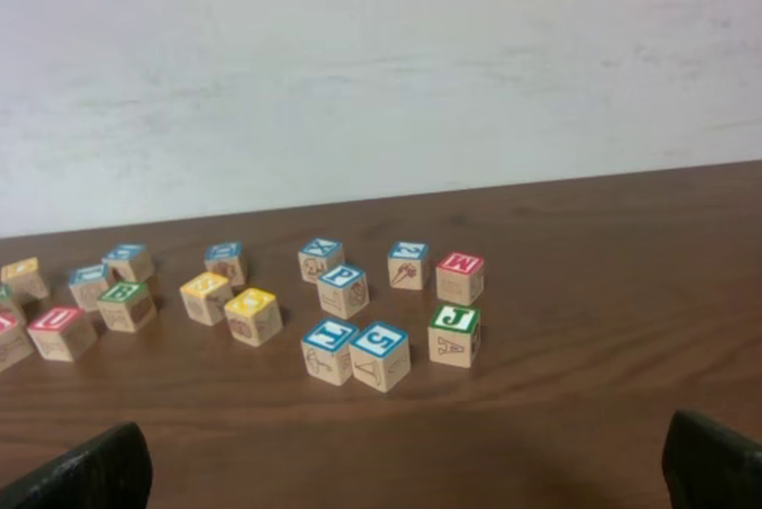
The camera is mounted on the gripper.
If the camera photo were rotated 180 degrees, which side of the red-lettered wooden cube located at (61, 331) would the green block located at (454, 318) appear on: left or right?
Answer: left
Would you be wrong to say the yellow-topped cube located at (252, 314) is in neither the centre nor the right of the picture?
Answer: no
For a person standing opposite the camera and facing it, which side of the red-lettered wooden cube located at (61, 331) is the green block located at (454, 318) on from their point of view, left or right?
Answer: left
